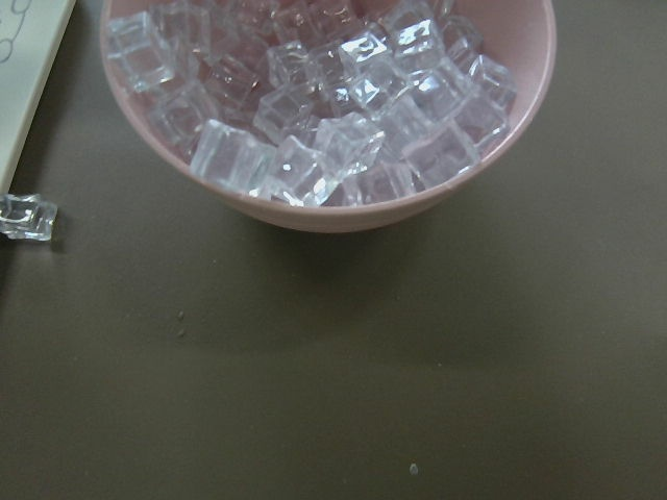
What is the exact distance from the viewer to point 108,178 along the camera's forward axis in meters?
0.28

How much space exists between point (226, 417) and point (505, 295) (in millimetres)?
159

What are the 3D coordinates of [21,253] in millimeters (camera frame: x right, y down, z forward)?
(-172, 0, 265)

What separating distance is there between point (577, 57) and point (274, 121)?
21.2 cm

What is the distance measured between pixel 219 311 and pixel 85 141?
13.6cm

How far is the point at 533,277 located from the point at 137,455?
0.734 feet

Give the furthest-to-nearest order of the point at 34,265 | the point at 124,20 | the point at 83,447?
the point at 34,265, the point at 83,447, the point at 124,20

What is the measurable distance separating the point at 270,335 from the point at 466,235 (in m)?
0.12

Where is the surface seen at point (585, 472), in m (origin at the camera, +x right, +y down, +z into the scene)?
(0.122, 0.107, 0.234)

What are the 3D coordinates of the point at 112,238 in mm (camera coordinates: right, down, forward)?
(-124, -8, 270)

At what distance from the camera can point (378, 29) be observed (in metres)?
0.26

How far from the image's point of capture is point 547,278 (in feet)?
0.88

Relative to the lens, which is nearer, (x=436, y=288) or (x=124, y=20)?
(x=124, y=20)

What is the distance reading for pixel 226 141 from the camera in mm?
196

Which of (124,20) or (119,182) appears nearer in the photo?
(124,20)

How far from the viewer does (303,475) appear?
232mm

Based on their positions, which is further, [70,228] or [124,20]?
[70,228]

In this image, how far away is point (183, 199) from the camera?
0.914ft

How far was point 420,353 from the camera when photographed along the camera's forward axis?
25.2 centimetres

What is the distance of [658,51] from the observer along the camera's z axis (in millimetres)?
320

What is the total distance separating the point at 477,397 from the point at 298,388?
0.299 ft

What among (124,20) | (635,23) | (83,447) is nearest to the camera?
(124,20)

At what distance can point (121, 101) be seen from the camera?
7.42 inches
